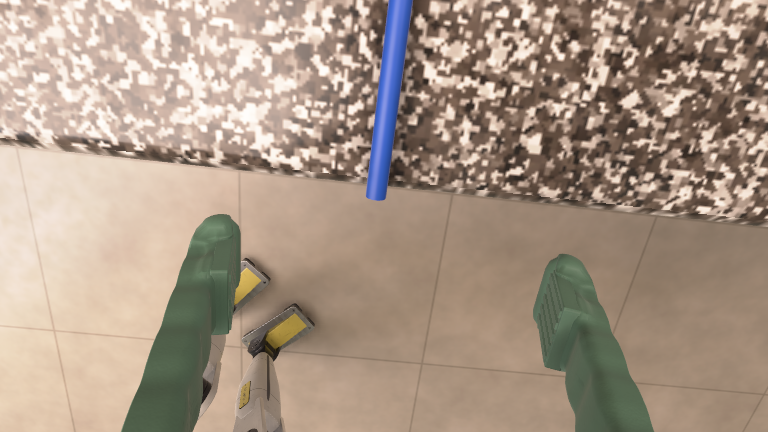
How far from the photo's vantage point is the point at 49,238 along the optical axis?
121.5 cm

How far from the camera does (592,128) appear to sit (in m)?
0.232

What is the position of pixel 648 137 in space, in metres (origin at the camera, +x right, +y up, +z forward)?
(0.150, 0.045, 0.234)

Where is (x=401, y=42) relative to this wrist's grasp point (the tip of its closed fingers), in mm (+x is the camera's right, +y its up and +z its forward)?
(5, 109, 31)

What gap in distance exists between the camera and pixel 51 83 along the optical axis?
223mm

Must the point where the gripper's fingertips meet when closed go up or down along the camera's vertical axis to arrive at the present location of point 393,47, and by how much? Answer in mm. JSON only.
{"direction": "up", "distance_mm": 106}

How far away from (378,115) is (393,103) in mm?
10

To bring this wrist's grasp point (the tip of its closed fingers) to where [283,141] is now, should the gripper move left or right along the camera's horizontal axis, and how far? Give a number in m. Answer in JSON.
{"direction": "left", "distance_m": 0.061}

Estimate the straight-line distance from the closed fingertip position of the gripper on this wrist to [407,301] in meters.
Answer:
1.148

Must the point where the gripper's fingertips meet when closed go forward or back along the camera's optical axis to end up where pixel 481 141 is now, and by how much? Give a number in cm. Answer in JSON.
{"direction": "forward", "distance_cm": 5.9}

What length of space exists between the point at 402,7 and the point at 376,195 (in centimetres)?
9.7

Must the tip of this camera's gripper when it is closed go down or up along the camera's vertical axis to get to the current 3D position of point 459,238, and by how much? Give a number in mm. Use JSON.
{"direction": "down", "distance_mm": 44}

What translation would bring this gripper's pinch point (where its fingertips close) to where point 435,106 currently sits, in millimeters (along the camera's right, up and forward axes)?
(25, 82, 52)

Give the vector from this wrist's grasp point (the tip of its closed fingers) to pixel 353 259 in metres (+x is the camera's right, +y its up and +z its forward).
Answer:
(-0.095, -0.109, 1.066)

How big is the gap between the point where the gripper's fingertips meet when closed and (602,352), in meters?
0.084

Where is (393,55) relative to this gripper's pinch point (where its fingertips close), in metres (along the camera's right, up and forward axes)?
(0.001, 0.103, 0.032)

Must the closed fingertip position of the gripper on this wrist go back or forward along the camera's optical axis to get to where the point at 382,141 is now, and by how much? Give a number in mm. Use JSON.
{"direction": "forward", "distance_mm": 47}

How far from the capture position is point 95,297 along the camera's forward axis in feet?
4.222

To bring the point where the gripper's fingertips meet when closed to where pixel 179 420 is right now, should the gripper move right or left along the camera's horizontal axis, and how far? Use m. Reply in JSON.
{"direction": "left", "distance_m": 0.044}
